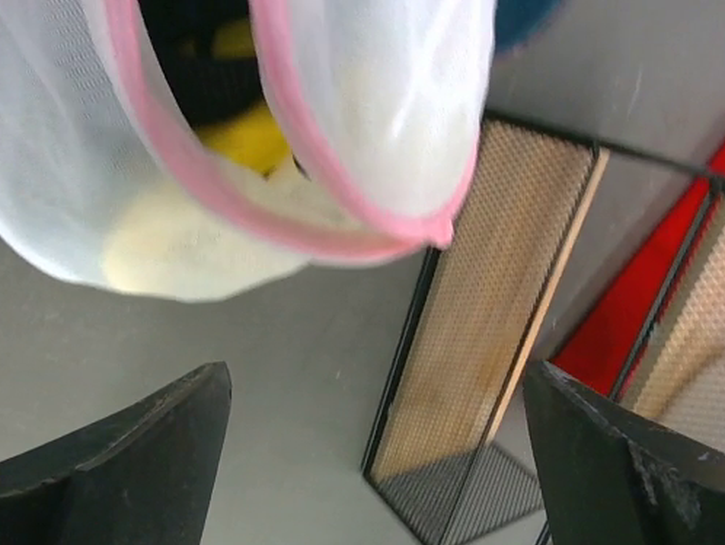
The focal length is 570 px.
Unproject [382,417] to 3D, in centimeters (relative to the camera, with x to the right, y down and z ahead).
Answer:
(1.5, 11.2, 43.4)

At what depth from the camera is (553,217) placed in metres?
0.315

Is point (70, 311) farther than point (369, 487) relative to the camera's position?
No

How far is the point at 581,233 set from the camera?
50.7cm

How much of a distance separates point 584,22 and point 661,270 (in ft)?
0.898

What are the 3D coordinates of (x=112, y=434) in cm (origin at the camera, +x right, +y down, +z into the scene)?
(-4.2, 2.7, 9.4)

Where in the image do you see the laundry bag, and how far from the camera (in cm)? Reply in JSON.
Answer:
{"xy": [334, 111], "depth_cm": 13.8}

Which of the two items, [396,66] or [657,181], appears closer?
[396,66]

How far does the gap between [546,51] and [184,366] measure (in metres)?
0.305

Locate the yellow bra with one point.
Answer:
(246,140)

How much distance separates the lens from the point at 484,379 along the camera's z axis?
1.161 feet

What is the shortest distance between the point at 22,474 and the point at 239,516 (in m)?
0.349

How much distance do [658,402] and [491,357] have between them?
0.096 metres

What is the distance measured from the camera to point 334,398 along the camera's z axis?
0.400m

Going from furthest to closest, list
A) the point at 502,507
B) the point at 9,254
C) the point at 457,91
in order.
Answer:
the point at 502,507
the point at 9,254
the point at 457,91

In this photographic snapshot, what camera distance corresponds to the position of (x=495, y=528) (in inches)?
16.92

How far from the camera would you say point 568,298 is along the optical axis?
54.3 centimetres

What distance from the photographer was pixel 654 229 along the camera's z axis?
588mm

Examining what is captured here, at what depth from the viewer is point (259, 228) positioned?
15.0 cm
